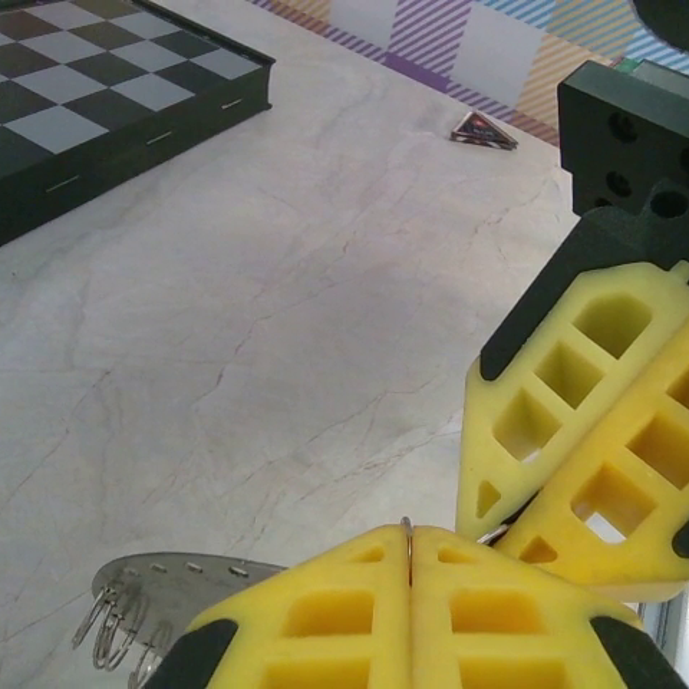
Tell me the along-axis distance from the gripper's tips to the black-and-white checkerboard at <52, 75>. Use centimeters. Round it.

About 35 centimeters along the axis.

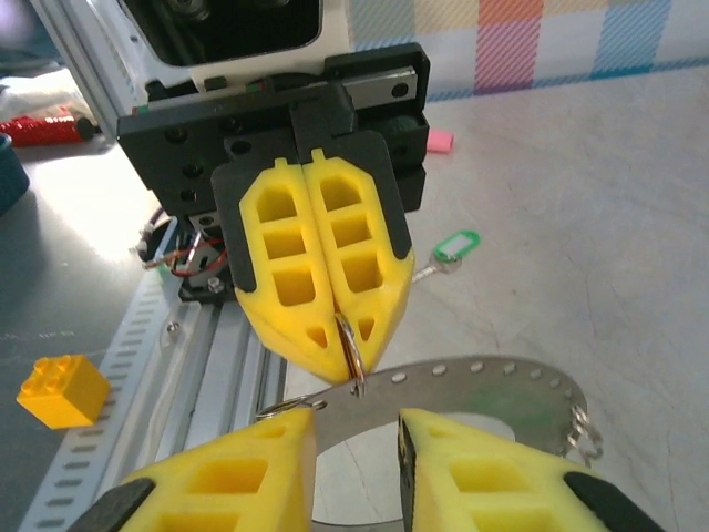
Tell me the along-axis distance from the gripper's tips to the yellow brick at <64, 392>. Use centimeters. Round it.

About 14 centimeters along the axis.

